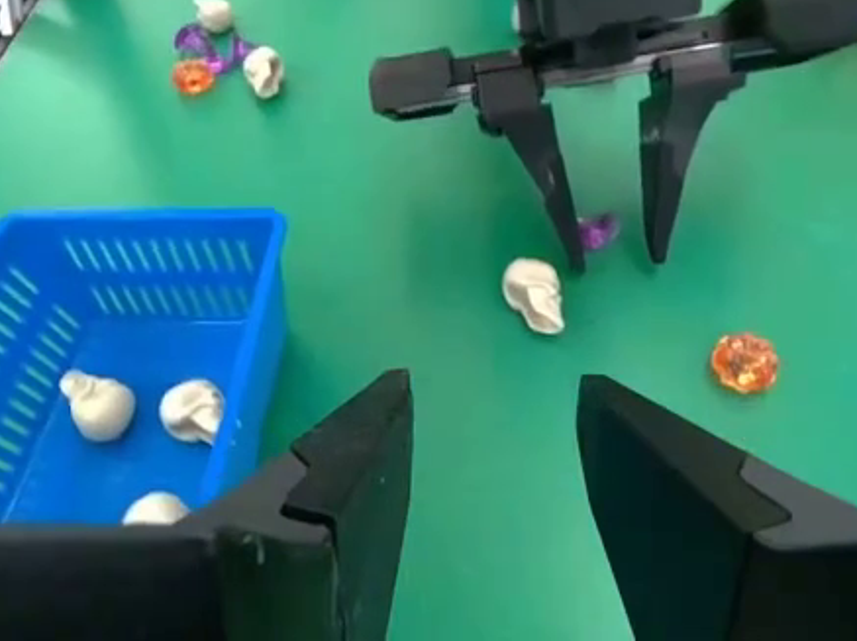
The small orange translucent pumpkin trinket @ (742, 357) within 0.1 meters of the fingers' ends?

no

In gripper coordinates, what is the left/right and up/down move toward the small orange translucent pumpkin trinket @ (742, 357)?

right: 0.107 meters, then down: 0.054 meters

